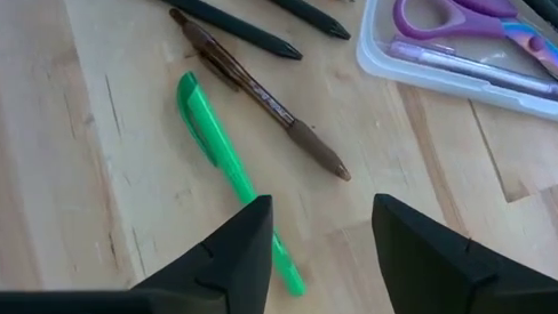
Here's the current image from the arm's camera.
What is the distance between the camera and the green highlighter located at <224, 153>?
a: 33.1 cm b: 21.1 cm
b: 21.1 cm

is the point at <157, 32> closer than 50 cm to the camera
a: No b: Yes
b: Yes

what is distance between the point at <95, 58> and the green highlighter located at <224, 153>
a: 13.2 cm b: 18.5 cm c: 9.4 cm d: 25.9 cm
c: 9.4 cm

